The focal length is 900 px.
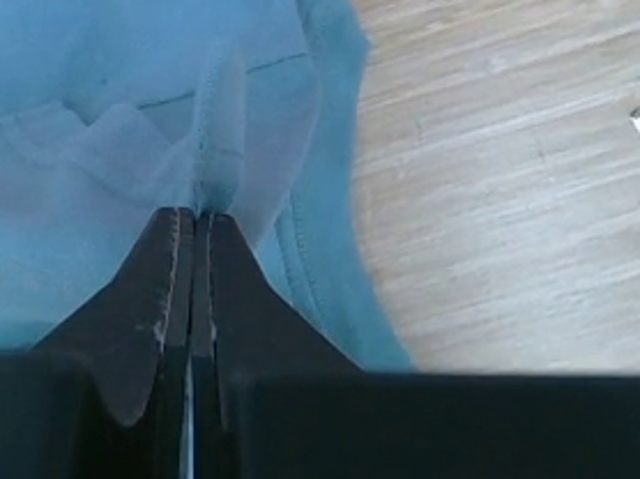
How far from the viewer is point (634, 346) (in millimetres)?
346

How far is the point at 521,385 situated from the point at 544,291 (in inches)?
12.47

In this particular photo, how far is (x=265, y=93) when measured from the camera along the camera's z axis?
33.3 cm

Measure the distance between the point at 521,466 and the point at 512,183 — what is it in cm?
31.5

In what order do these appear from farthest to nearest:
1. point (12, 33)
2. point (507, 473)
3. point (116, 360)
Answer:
point (12, 33), point (116, 360), point (507, 473)

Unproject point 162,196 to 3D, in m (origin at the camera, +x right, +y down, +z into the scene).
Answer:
(-0.058, -0.016, 0.326)

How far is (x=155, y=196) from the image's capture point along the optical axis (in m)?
0.326

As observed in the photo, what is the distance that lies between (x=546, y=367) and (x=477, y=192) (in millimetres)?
68

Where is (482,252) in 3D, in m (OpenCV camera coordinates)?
(0.059, 0.004, 0.344)

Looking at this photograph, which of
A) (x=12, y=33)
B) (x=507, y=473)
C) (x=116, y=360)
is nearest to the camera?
(x=507, y=473)

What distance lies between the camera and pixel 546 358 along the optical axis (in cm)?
34.6

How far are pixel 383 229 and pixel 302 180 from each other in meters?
0.035

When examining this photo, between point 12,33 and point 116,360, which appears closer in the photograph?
point 116,360

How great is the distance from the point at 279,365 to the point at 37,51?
0.922 ft

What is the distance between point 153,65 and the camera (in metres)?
0.335

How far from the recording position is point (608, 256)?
345 millimetres

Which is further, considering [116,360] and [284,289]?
[284,289]

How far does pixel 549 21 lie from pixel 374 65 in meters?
0.066

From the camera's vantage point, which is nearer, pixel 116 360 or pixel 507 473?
pixel 507 473

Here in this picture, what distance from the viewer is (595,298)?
1.133 feet

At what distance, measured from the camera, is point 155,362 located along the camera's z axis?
0.085 m

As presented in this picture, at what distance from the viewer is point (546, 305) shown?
345mm

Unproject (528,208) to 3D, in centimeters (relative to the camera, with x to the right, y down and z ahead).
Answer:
(7.6, -1.2, 34.3)
